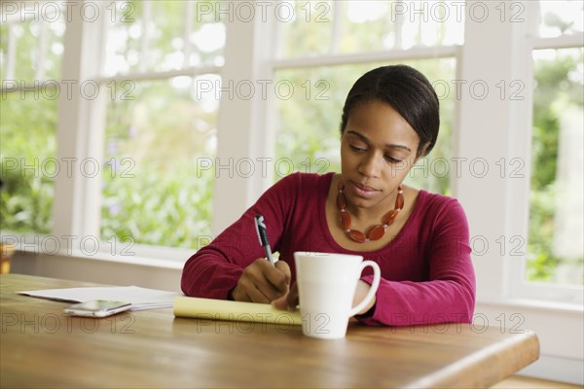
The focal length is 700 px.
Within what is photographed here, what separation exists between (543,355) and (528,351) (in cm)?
197

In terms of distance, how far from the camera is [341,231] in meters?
1.86

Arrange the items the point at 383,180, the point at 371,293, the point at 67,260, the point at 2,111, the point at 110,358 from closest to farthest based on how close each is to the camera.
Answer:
the point at 110,358 < the point at 371,293 < the point at 383,180 < the point at 67,260 < the point at 2,111

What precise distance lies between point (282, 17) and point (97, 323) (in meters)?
3.08

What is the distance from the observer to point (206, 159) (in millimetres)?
5000

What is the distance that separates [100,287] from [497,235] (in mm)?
1955

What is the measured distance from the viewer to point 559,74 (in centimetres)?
357

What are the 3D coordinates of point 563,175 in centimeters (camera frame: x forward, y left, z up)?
(407, -157, 11)

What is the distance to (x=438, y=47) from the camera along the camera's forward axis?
3.32 meters

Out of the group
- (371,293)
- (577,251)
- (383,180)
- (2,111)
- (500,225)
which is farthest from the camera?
(2,111)

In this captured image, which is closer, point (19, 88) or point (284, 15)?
point (284, 15)

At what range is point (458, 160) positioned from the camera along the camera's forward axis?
3172mm

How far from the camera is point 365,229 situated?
5.96 ft

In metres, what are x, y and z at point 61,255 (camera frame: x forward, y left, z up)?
(4.83, 1.58, -0.42)

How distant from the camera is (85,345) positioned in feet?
3.16

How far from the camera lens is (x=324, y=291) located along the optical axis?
42.6 inches

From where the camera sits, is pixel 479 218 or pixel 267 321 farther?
pixel 479 218

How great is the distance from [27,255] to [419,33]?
3236 mm

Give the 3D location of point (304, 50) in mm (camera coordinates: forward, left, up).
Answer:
(3975, -69, 819)

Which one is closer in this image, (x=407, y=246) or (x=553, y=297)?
(x=407, y=246)

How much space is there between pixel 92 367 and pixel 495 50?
268cm

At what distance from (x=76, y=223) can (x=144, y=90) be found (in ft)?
7.16

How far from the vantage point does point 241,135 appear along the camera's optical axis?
12.9 ft
